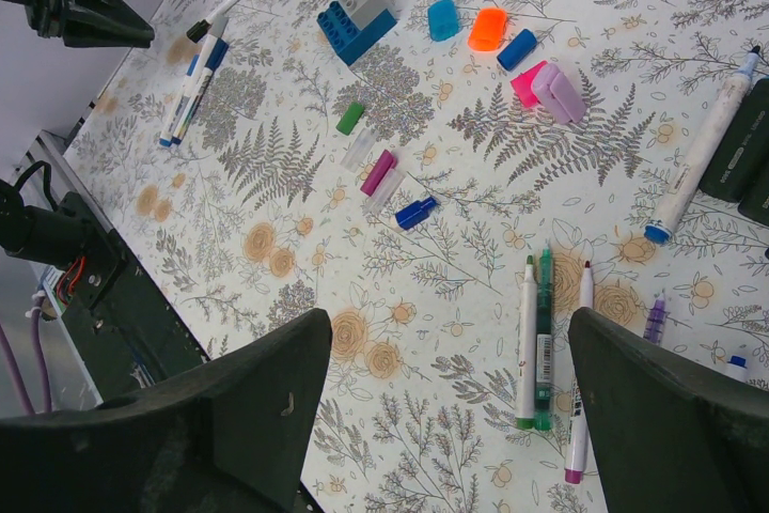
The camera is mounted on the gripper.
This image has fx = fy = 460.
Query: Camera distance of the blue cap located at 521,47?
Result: Judging by eye, the blue cap located at 521,47 is 35.9 centimeters from the camera.
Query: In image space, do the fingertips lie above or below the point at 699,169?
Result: In the image, the fingertips are below the point at 699,169.
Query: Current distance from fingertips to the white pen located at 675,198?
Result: Distance from the fingertips to the white pen located at 675,198: 19.5 centimeters.
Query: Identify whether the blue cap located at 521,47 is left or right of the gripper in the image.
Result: From the hand's current position, the blue cap located at 521,47 is to the right.
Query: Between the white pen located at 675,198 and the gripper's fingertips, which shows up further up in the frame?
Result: The white pen located at 675,198 is further up in the frame.
